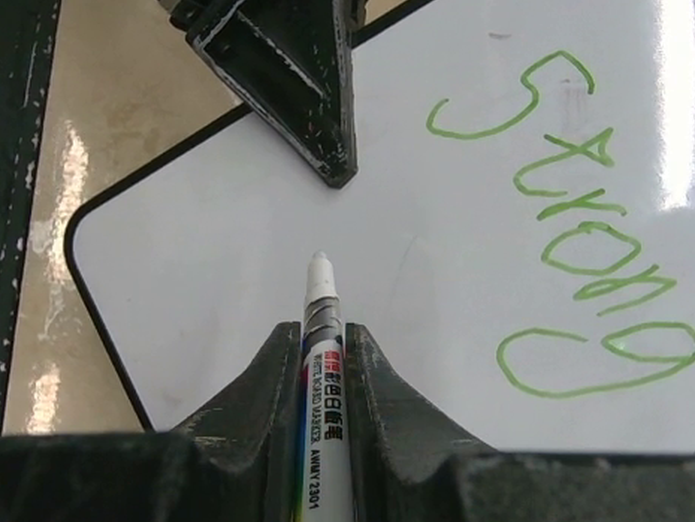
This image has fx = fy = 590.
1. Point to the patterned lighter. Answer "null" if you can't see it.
null
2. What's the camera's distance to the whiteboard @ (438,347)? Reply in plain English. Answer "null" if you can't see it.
Roughly 23.8 cm from the viewpoint.
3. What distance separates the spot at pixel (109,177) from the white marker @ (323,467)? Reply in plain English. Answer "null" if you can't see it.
Approximately 32.1 cm.
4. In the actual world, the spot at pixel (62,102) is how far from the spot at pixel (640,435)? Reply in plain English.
My estimate is 37.2 cm.
